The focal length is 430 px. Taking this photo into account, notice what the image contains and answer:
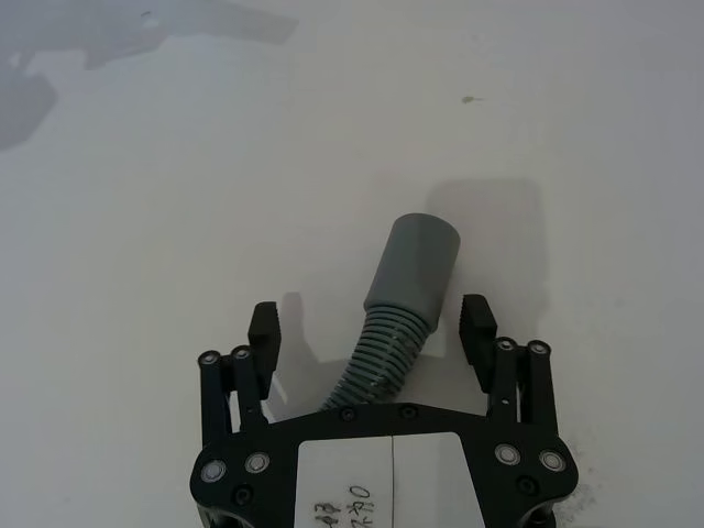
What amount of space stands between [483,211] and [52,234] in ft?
0.733

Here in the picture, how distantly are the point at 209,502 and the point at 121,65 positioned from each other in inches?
10.66

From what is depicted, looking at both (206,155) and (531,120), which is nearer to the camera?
(531,120)

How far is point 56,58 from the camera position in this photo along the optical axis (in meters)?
0.288

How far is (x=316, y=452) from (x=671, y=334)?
12.4 centimetres

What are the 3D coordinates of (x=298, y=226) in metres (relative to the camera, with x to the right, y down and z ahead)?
(-0.025, -0.017, 0.195)

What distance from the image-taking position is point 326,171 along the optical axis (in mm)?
202

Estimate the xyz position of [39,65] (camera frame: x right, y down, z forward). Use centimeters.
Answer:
(-21.4, -13.4, 29.0)

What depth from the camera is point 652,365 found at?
143mm

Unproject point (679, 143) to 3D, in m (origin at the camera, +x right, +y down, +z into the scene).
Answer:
(0.127, -0.047, 0.167)

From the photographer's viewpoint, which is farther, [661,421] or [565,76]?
[565,76]

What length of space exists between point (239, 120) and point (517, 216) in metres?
0.148

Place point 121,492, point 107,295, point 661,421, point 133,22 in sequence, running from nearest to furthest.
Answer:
point 661,421 < point 121,492 < point 107,295 < point 133,22

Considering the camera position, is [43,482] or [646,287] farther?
[43,482]

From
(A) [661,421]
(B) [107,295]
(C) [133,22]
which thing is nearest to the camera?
(A) [661,421]

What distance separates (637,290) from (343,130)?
14.0 cm

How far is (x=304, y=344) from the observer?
0.574 feet

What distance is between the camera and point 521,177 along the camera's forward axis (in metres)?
0.177

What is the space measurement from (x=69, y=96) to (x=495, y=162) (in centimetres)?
26.3

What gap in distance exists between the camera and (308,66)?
0.228 metres

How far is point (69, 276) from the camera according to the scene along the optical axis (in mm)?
219

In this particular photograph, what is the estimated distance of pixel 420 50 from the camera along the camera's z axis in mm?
214

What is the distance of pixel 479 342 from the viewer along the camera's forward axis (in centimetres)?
15.5
